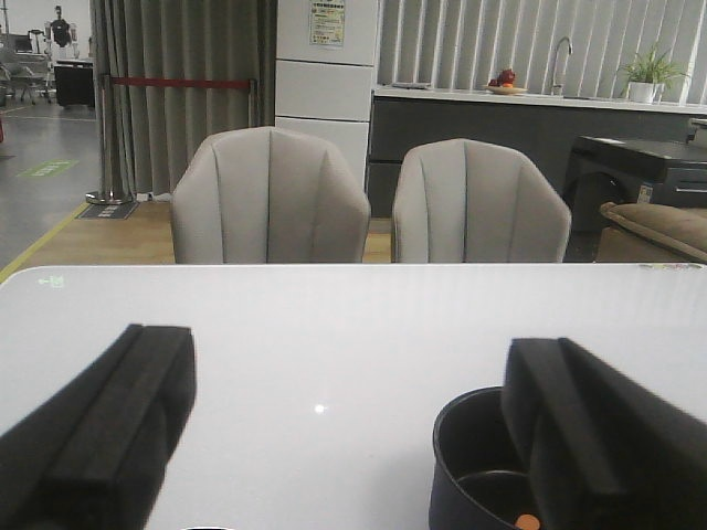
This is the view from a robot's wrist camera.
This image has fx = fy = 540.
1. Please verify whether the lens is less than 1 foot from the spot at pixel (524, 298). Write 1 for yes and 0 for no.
0
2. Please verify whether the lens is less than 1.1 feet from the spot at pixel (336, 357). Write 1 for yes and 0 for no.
0
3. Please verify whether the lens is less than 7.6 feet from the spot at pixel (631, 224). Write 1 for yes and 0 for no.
1
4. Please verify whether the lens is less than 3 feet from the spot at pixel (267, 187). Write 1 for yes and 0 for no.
0
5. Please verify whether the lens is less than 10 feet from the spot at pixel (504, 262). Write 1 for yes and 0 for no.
1
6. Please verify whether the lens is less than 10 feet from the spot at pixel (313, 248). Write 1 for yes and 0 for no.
1
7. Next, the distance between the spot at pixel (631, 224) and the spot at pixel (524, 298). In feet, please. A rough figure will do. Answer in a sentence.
My estimate is 4 feet.
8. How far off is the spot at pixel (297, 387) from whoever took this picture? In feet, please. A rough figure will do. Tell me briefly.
Depth: 2 feet.
